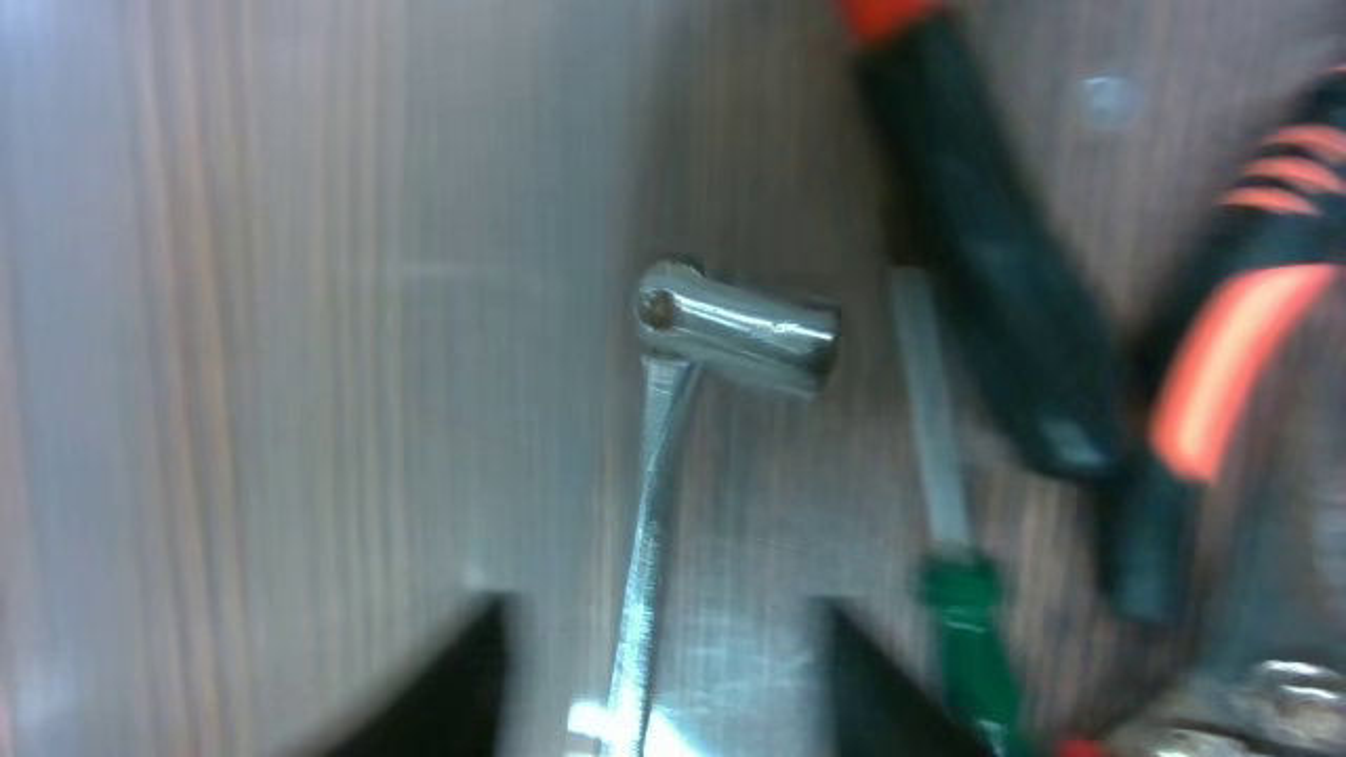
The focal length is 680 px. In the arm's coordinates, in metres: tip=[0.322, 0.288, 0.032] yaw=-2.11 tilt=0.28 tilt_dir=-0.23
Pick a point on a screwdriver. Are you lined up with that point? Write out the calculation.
Screwdriver: pixel (960, 581)
Where the gripper would land: (685, 513)
Error right in the image ≈ 0.054 m
Error up in the image ≈ -0.010 m
Image right, in the arm's axes = (cos(yaw), sin(yaw)) = (cos(-2.11), sin(-2.11)) = (-0.513, -0.858)
Image up, in the arm's axes = (-sin(yaw), cos(yaw)) = (0.858, -0.513)
Move = error right · image right + error up · image up = 0.054 · (-0.513, -0.858) + (-0.010) · (0.858, -0.513) = (-0.036, -0.041) m
New position = tip + move = (0.322, 0.288) + (-0.036, -0.041) = (0.286, 0.247) m
Length of the move = √((-0.036)² + (-0.041)²) = 0.055 m
Lined up (within 0.02 m)? 0.055 ≥ 0.02, so no
